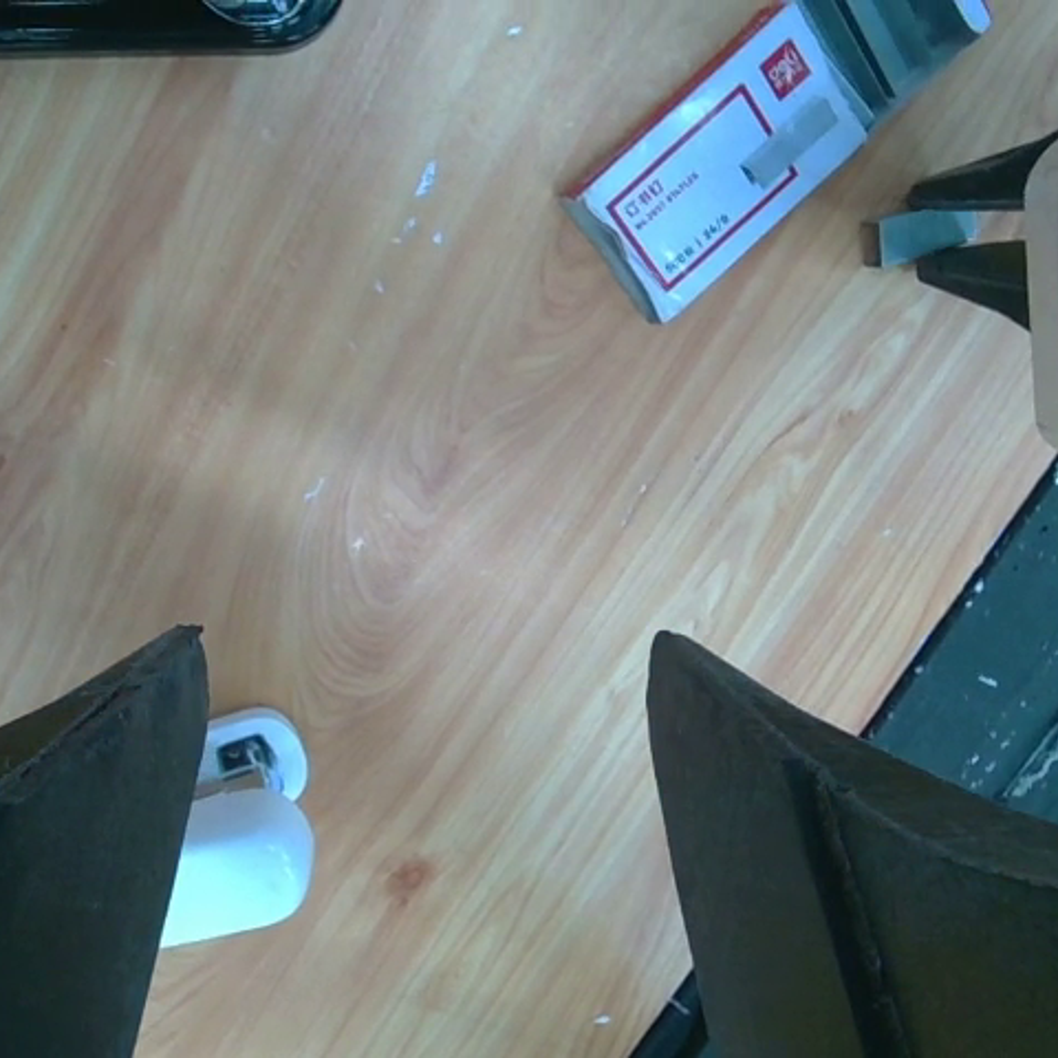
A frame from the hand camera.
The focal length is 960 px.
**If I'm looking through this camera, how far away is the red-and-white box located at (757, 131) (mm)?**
Approximately 225 mm.

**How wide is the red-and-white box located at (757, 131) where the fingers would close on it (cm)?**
Just about 4.0 cm.

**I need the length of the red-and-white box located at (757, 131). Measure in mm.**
Around 71 mm, longest side.

